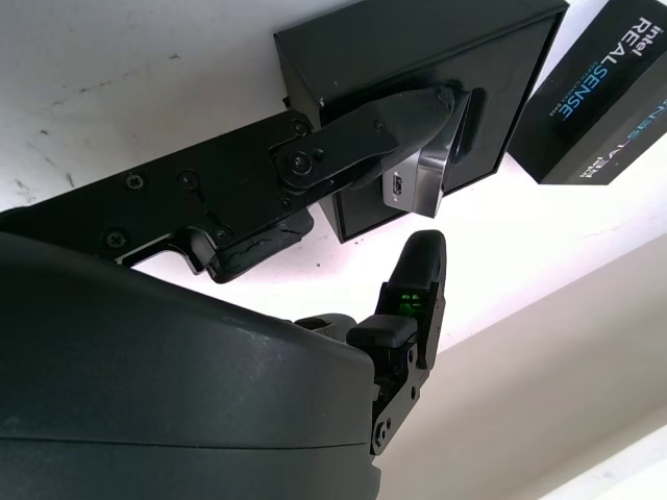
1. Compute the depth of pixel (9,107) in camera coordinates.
Roughly 11.7 cm
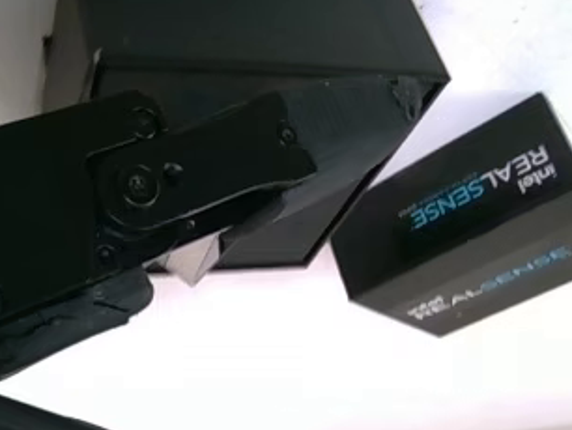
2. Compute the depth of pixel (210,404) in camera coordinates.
Roughly 49.0 cm
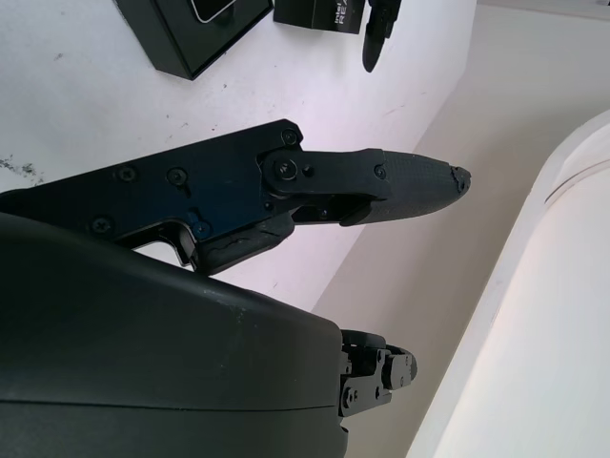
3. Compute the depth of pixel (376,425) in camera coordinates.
Roughly 94.9 cm
